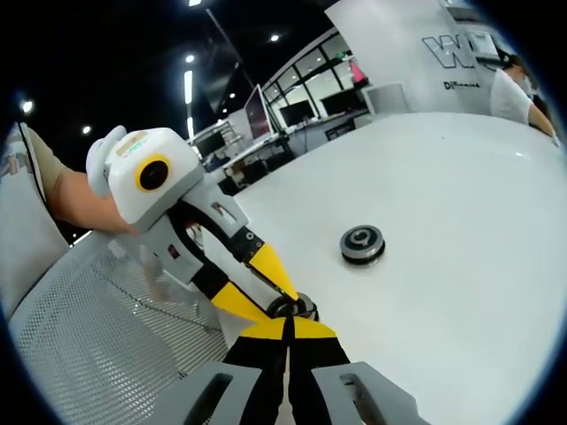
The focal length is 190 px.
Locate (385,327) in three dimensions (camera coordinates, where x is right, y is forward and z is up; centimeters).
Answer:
(7.0, 10.3, -7.2)

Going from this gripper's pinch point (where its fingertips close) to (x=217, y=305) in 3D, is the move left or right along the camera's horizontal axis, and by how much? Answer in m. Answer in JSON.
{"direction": "left", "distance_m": 0.052}

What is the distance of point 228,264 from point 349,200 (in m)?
0.202

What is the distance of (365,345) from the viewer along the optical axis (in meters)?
0.099

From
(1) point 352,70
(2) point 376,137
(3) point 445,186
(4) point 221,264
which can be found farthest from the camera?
(1) point 352,70

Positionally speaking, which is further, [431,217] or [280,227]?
[280,227]

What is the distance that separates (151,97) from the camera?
195.7 centimetres

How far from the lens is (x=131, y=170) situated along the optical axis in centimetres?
8.6

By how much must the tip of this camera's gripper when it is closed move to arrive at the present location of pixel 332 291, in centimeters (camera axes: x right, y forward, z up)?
(3.6, 2.6, 0.4)

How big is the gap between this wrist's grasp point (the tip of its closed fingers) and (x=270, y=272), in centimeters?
3.2

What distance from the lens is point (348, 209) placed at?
247 mm

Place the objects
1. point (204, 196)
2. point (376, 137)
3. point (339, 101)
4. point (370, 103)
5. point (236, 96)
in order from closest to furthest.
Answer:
point (204, 196) < point (376, 137) < point (370, 103) < point (339, 101) < point (236, 96)

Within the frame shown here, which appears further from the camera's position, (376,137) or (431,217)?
(376,137)

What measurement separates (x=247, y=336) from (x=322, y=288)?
0.321ft

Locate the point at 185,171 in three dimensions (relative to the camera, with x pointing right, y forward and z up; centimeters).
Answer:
(-7.5, 12.2, 4.0)

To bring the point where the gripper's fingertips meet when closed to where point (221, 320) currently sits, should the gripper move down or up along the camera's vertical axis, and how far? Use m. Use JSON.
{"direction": "down", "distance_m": 0.040}

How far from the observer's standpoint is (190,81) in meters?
1.916

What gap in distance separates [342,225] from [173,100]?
386.2cm

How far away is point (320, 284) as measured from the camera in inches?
6.49

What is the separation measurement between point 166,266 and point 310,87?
421.3 cm

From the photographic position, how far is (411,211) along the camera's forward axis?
185 millimetres

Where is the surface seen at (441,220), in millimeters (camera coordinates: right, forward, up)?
(166, 150, 5)

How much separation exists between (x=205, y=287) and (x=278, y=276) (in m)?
0.054

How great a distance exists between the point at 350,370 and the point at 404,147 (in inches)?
18.38

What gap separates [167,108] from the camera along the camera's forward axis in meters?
2.566

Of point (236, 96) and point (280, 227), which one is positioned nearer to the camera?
point (280, 227)

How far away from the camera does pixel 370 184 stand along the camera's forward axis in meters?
0.277
